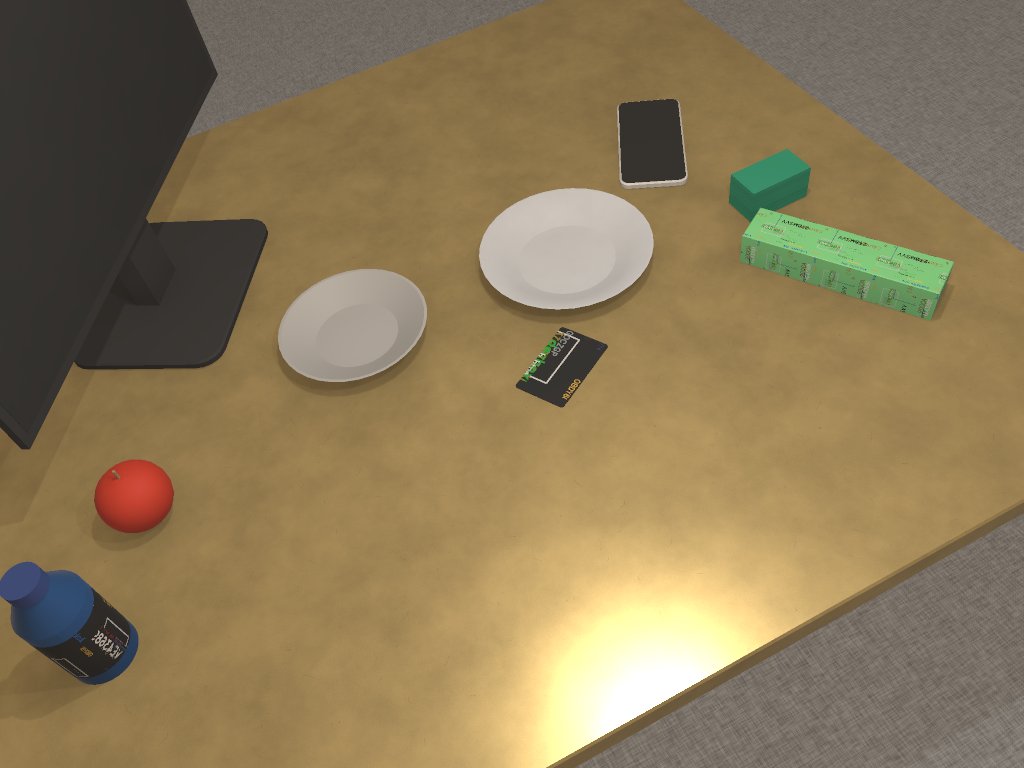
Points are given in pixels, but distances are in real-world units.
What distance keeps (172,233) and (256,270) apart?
12.8 cm

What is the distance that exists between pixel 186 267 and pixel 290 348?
0.203 m

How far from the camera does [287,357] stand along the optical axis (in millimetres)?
889

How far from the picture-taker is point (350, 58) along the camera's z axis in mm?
2626

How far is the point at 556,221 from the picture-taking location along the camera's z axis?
0.986 meters

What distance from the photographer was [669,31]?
3.940 ft

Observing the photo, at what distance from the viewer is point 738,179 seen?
0.940m

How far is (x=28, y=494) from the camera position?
0.851m

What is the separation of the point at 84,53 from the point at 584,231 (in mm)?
514

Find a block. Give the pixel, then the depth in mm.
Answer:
(769,184), 929 mm

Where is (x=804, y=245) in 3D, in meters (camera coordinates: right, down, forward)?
(0.283, -0.134, 0.874)

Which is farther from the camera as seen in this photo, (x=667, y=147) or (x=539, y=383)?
(x=667, y=147)

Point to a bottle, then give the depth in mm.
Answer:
(69, 622), 658 mm

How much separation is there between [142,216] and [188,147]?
0.928 ft

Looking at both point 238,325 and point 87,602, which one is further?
point 238,325

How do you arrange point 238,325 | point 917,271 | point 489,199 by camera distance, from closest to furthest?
point 917,271 < point 238,325 < point 489,199

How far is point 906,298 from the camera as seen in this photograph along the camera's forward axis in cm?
84.0

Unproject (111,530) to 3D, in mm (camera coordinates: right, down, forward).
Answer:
(-361, 132, 814)

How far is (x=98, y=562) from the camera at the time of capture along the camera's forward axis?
0.794 m
